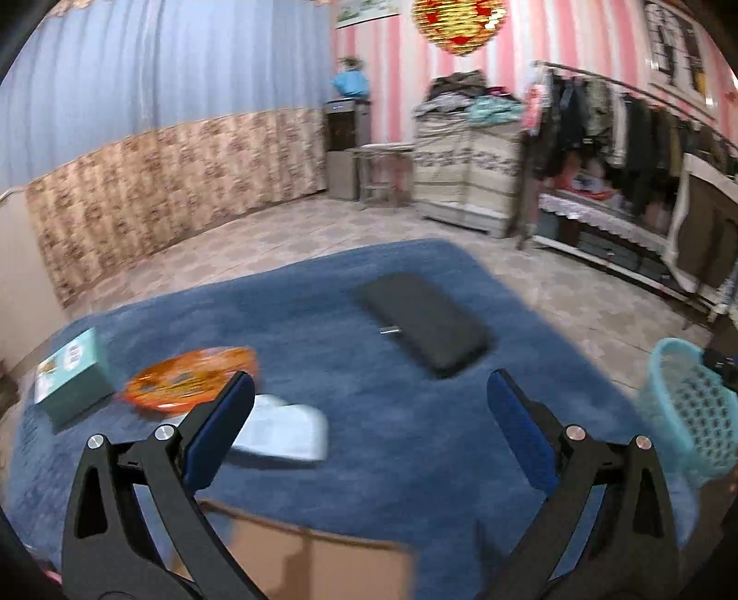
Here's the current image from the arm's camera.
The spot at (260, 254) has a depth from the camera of 6 ft.
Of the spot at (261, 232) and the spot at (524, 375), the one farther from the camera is the spot at (261, 232).
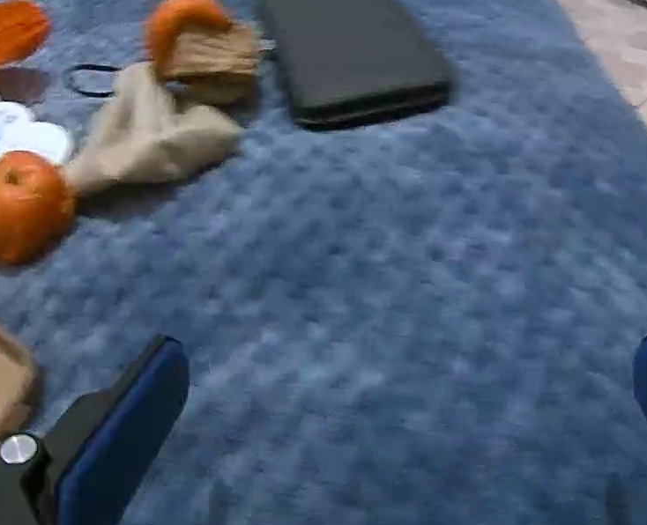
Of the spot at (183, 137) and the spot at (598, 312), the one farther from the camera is the spot at (183, 137).
